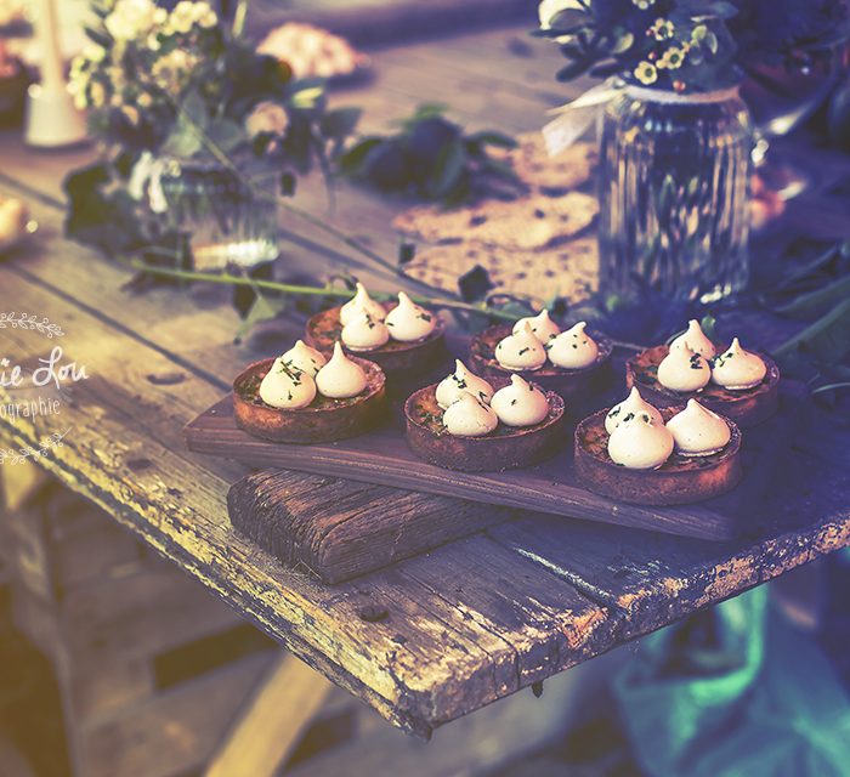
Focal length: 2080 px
Operator: With the gripper opened to 0.52 feet, will the glass jar at x=674, y=196 fit between the fingers? Yes or no?
Robot: Yes.
Operator: Need to know how long the glass jar at x=674, y=196 is before moving on. Tell me briefly.
Robot: 0.4 feet or so.
Operator: How far from the camera would you say the glass jar at x=674, y=196 is? Tell me briefly.
Robot: Somewhere near 4.2 feet.
Operator: How far is the cracker at x=503, y=221 from me, looking through this camera? Tell me briefly.
Robot: Approximately 4.9 feet.
Operator: How long do you think the chocolate tart at x=657, y=481 is? Tell me briefly.
Robot: About 0.3 feet, I think.
